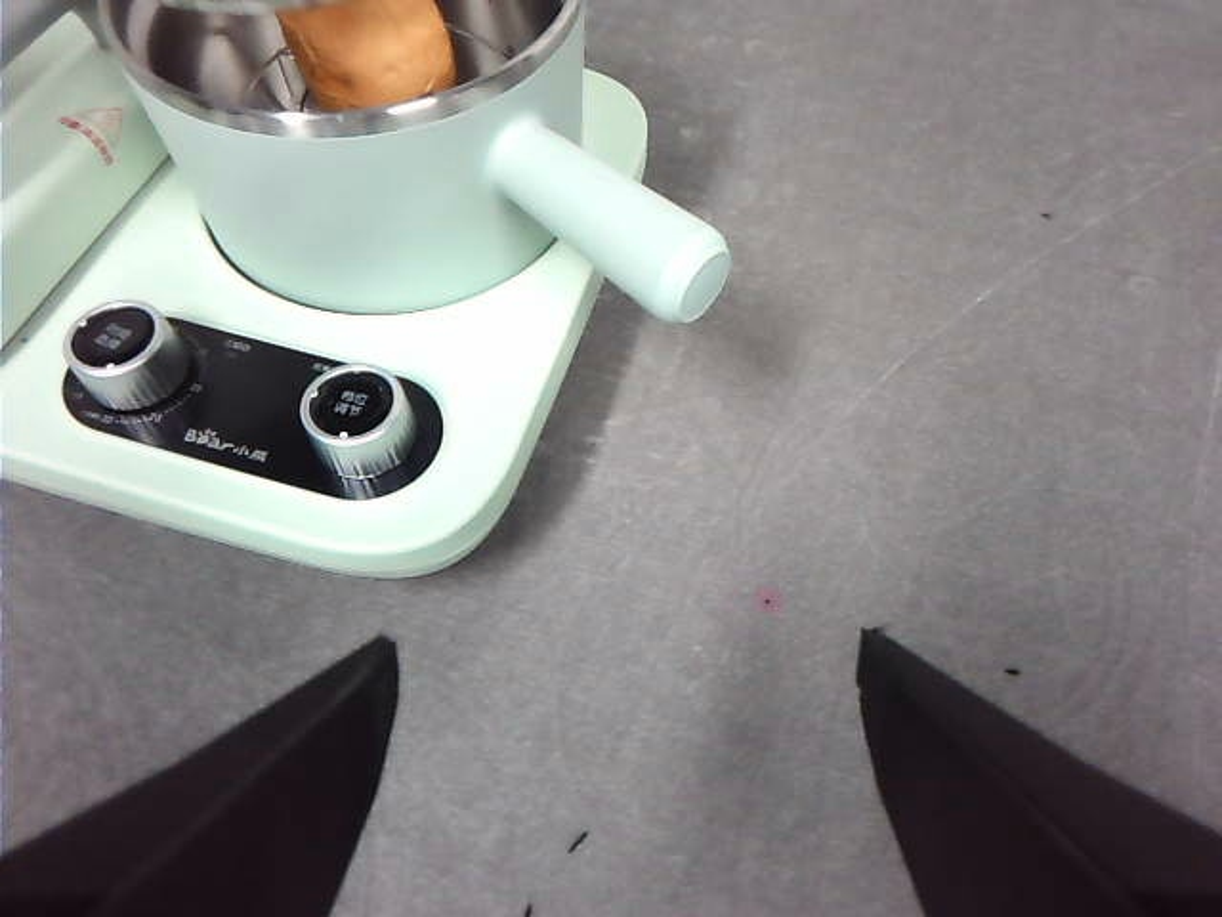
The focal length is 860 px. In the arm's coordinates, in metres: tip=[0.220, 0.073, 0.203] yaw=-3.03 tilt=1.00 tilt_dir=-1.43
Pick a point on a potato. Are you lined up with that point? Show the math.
Potato: pixel (373, 48)
Where the gripper would land if lowered straight down: (647, 893)
Offset right in the image ≈ -0.090 m
Offset up in the image ≈ 0.236 m
Image right, in the arm's axes = (cos(yaw), sin(yaw)) = (cos(-3.03), sin(-3.03)) = (-0.994, -0.111)
Image up, in the arm's axes = (-sin(yaw), cos(yaw)) = (0.111, -0.994)
Move = offset right · image right + offset up · image up = -0.090 · (-0.994, -0.111) + 0.236 · (0.111, -0.994) = (0.116, -0.225) m
New position = tip + move = (0.220, 0.073) + (0.116, -0.225) = (0.336, -0.152) m
Distance to move = √(0.116² + (-0.225)²) = 0.253 m
Lined up (within 0.02 m)? 0.253 ≥ 0.02, so no
